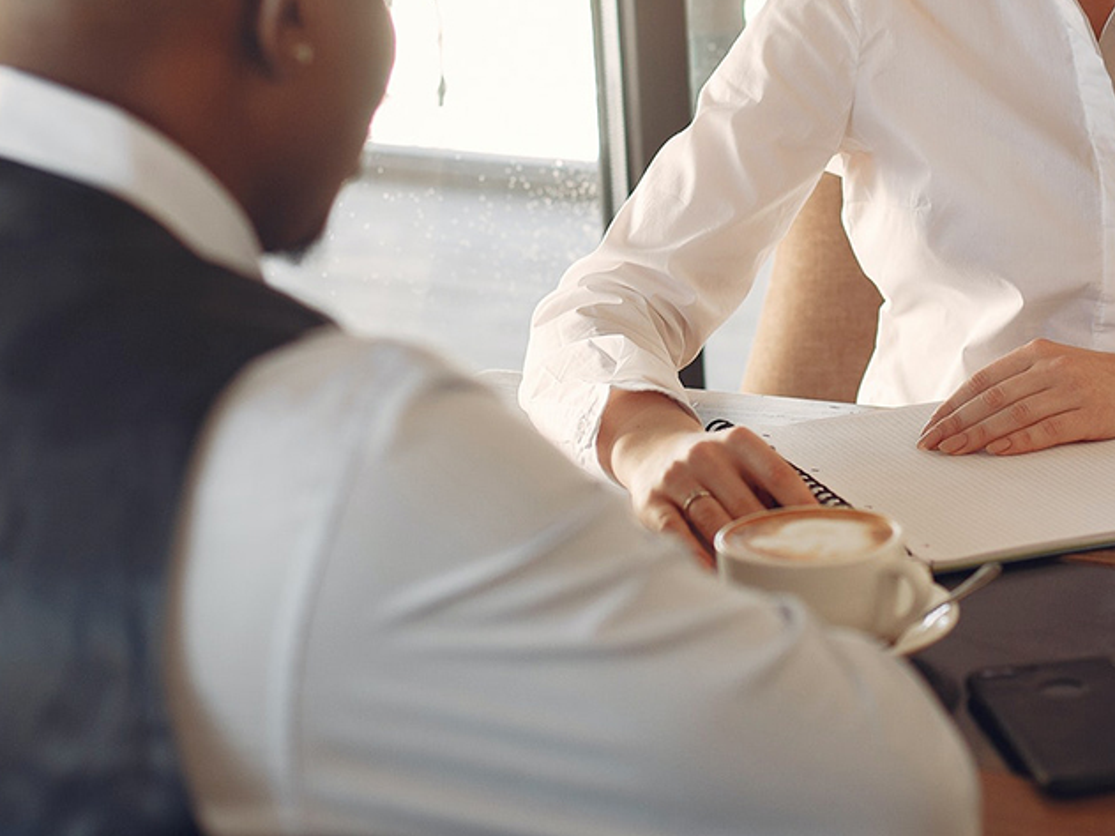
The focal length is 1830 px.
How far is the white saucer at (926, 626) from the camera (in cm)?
100.3
